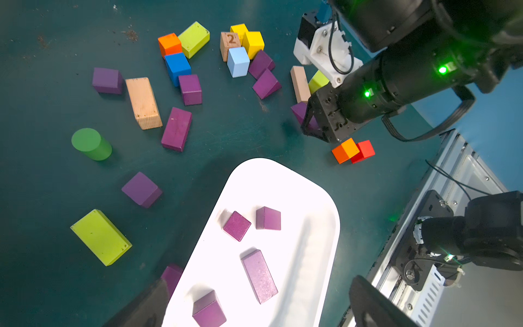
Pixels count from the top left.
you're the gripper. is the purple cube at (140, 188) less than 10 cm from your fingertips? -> no
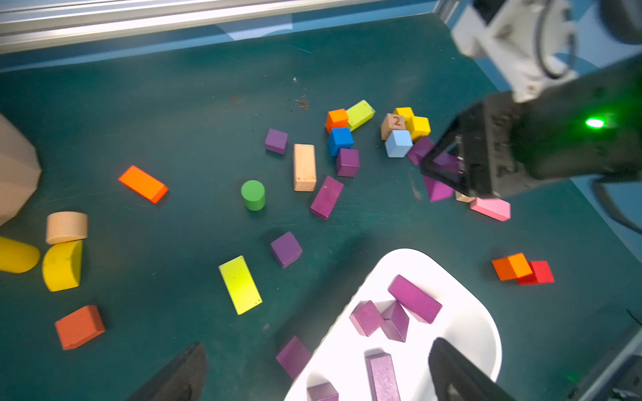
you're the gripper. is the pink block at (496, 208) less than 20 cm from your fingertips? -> no
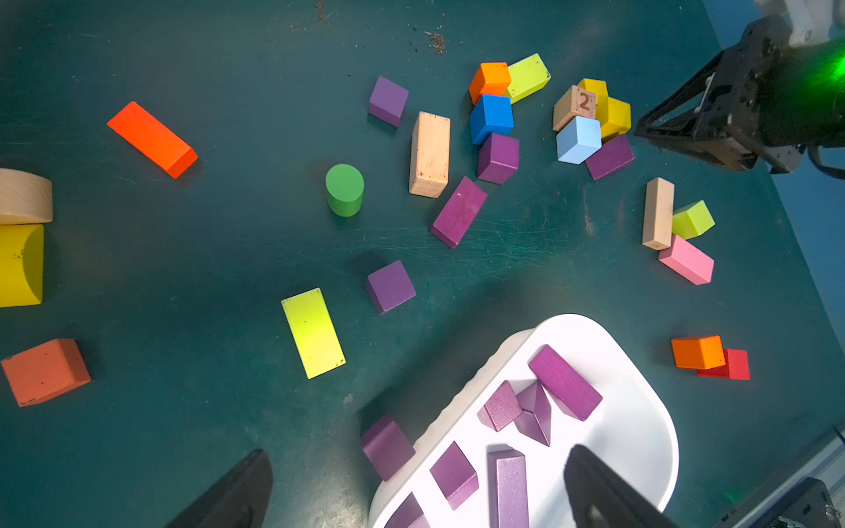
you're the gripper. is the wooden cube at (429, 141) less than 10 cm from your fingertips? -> no
